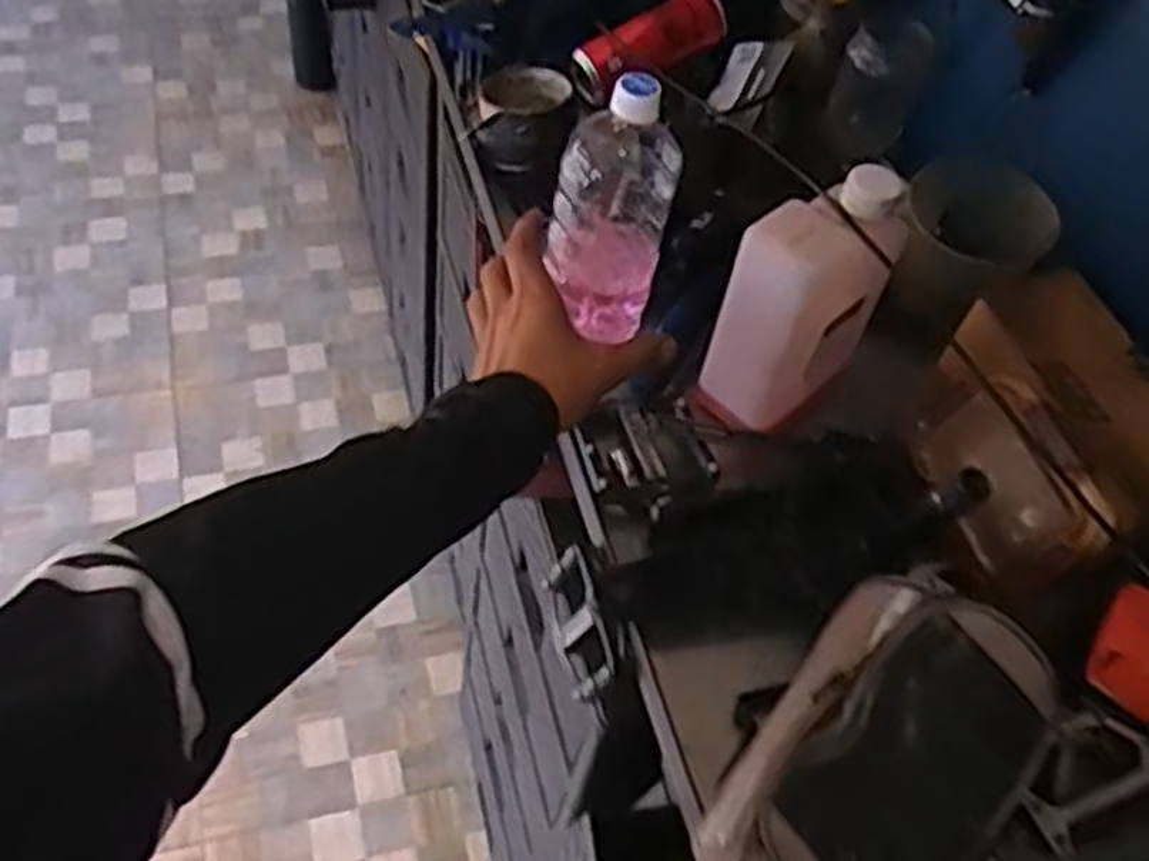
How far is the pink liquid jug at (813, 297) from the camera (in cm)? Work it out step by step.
Edges: (862, 164), (734, 429)
Actual span ≈ 20.6 cm
Span in pixels = √((862 − 734)² + (429 − 164)²) = 294 px
Focal length ≈ 1050 px
Distance = focal length × actual span ÷ span in pixels = 1050 × 20.6 ÷ 294 = 73.6 cm
